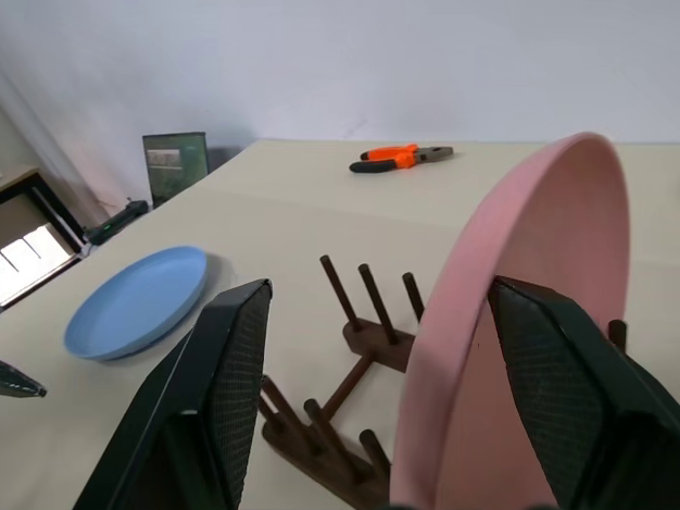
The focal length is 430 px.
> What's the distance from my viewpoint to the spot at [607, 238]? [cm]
16.9 cm
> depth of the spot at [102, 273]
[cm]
64.1 cm
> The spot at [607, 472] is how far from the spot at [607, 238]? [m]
0.128 m
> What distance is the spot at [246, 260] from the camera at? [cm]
52.8 cm
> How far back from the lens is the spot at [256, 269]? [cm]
50.2 cm
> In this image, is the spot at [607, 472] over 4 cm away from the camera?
yes
